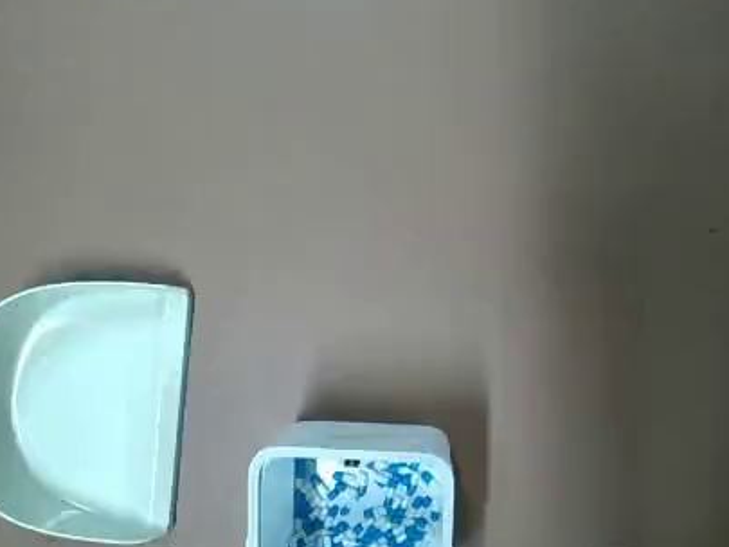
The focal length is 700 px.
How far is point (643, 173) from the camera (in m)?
0.59
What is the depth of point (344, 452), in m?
0.50
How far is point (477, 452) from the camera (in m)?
0.62
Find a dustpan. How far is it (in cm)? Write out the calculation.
Pixel: (58, 400)
Edges: (3, 515), (23, 292)
Apparent size = √((23 − 3)² + (515 − 292)²) = 224 px
True size ≈ 18.9 cm
Depth = focal length × true size ÷ apparent size = 700 × 18.9 ÷ 224 = 59.1 cm
